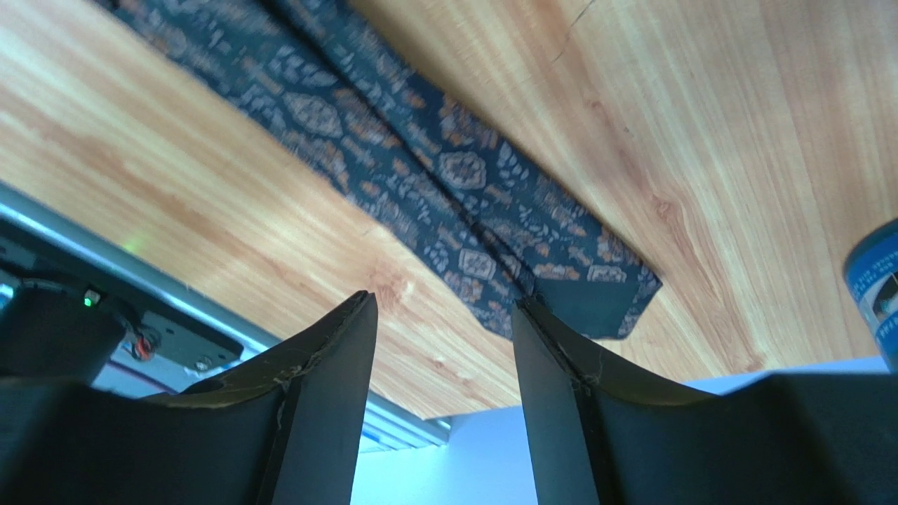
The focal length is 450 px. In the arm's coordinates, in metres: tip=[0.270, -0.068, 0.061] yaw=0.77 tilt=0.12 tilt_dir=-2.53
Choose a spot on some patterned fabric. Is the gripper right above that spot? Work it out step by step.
Patterned fabric: at (291, 57)
Going straight down, the gripper lands at: (455, 209)
Gap right in the picture: about -0.051 m
Gap up in the picture: about 0.059 m
Picture right, in the arm's axes = (cos(yaw), sin(yaw)) = (cos(0.77), sin(0.77)) = (0.718, 0.696)
Picture up, in the arm's axes = (-sin(yaw), cos(yaw)) = (-0.696, 0.718)
Move = gap right * picture right + gap up * picture up = -0.051 * (0.718, 0.696) + 0.059 * (-0.696, 0.718) = (-0.078, 0.007) m
New position = tip + move = (0.270, -0.068) + (-0.078, 0.007) = (0.192, -0.061) m
Distance to move = sqrt((-0.078)^2 + 0.007^2) = 0.078 m
Lined up (within 0.02 m)? 0.078 >= 0.02, so no
